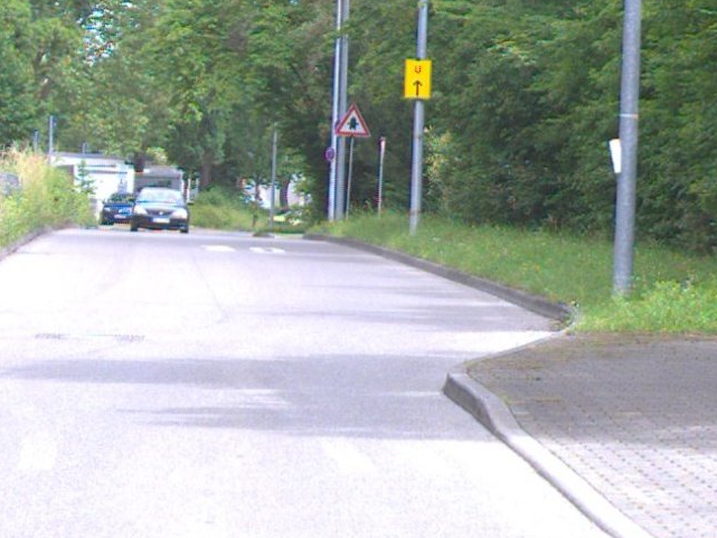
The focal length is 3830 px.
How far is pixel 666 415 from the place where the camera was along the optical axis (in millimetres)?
20428

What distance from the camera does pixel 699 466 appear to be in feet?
58.3

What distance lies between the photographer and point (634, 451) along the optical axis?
735 inches

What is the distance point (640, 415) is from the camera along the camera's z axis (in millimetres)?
20451

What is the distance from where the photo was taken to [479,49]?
65.7 metres

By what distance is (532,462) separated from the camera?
18332mm

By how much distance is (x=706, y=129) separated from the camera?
137 ft

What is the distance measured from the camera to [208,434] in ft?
64.9
